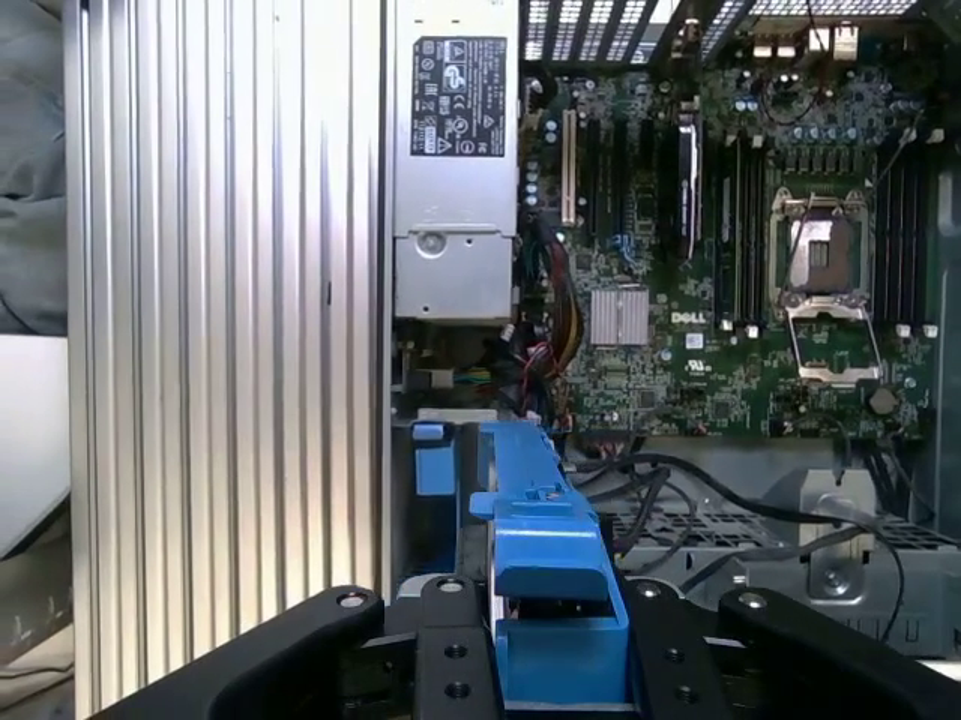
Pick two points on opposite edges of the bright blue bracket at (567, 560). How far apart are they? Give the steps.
Physical size ≈ 1.9 cm
Edge pixels: (495, 573), (607, 554)
Apparent size = sqrt((607 - 495)^2 + (573 - 554)^2) = 114 px
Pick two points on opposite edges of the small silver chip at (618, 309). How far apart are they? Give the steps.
Physical size ≈ 4.3 cm
Edge pixels: (618, 290), (618, 345)
Apparent size = 345 - 290 = 55 px
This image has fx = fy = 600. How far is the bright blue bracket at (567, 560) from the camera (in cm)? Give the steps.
Depth = focal length * physical size / apparent size = 600 * 1.9 / 114 = 10.0 cm
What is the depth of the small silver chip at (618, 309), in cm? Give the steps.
Depth = focal length * physical size / apparent size = 600 * 4.3 / 55 = 46.9 cm
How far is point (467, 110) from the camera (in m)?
0.32
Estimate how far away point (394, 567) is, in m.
0.33
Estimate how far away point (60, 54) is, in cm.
56.9
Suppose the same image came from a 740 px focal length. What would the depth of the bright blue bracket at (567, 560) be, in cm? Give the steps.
Depth = focal length * physical size / apparent size = 740 * 1.9 / 114 = 12.3 cm
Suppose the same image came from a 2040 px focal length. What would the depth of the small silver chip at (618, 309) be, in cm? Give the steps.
Depth = focal length * physical size / apparent size = 2040 * 4.3 / 55 = 159.5 cm
